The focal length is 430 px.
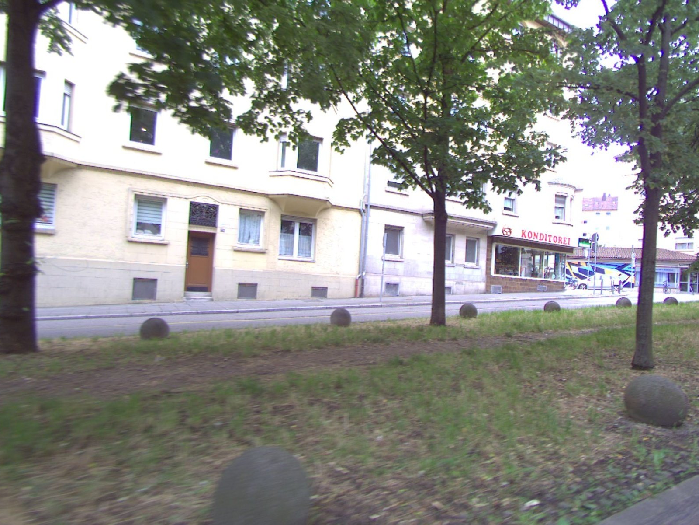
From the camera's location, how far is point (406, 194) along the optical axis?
21947 millimetres

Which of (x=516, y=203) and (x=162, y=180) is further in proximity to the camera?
(x=516, y=203)

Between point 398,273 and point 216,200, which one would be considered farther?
point 398,273

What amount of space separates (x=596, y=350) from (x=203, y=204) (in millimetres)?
14919

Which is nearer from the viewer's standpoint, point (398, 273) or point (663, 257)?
point (398, 273)

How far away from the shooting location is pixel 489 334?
27.9 feet

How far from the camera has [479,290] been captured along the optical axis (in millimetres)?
24218

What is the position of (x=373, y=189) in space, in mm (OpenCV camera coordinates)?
(1210, -3416, 20978)

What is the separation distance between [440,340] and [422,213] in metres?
15.2

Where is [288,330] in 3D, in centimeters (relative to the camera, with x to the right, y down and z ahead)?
(-117, 127, 834)

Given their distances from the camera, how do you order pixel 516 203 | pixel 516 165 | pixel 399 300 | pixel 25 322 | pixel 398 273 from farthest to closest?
pixel 516 203
pixel 398 273
pixel 399 300
pixel 516 165
pixel 25 322

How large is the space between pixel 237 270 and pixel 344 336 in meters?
11.1

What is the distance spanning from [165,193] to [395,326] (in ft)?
38.7

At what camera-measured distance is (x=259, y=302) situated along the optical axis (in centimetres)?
1674

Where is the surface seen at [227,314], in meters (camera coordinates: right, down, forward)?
(-3.62, 1.50, 13.02)

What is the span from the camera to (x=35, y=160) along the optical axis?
642cm

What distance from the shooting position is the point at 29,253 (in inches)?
253

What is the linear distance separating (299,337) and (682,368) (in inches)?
229

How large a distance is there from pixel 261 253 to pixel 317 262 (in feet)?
8.52

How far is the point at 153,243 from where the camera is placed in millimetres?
16442

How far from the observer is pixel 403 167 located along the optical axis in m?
9.51

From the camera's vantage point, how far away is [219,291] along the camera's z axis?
17.5m

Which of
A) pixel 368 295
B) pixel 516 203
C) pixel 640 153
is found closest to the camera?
pixel 640 153
